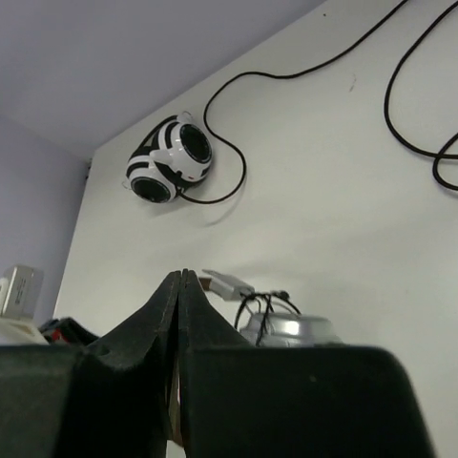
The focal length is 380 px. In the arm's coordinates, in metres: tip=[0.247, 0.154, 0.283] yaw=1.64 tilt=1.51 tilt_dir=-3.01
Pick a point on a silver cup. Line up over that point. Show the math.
Silver cup: at (289, 330)
Spot straight below the gripper: (415, 386)
Error right in the image ≈ -0.034 m
Error up in the image ≈ 0.024 m
Image right, in the arm's axes = (cos(yaw), sin(yaw)) = (cos(1.64), sin(1.64)) = (-0.069, 0.998)
Image up, in the arm's axes = (-sin(yaw), cos(yaw)) = (-0.998, -0.069)
Move = error right × image right + error up × image up = -0.034 × (-0.069, 0.998) + 0.024 × (-0.998, -0.069) = (-0.022, -0.036) m
Goal = tip + move = (0.247, 0.154) + (-0.022, -0.036) = (0.225, 0.118) m
Distance to move = √((-0.022)² + (-0.036)²) = 0.042 m
Lined up before the move (within 0.02 m)? 0.042 ≥ 0.02, so no
